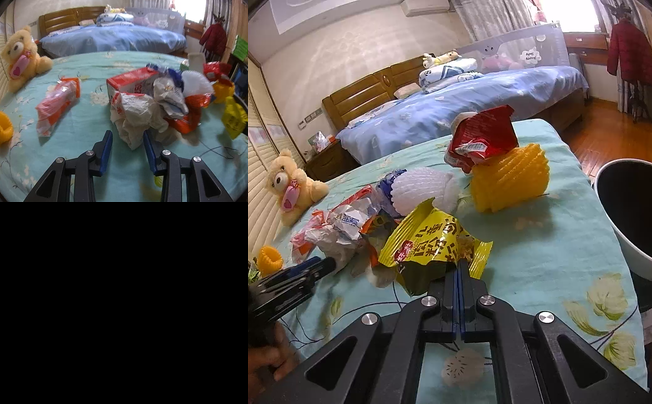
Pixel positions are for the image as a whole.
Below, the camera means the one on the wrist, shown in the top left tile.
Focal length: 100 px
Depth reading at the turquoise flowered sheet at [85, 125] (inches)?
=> 4.7 inches
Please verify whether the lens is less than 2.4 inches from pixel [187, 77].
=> no
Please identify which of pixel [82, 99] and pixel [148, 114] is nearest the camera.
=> pixel [148, 114]
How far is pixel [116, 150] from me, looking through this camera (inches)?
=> 3.9 inches
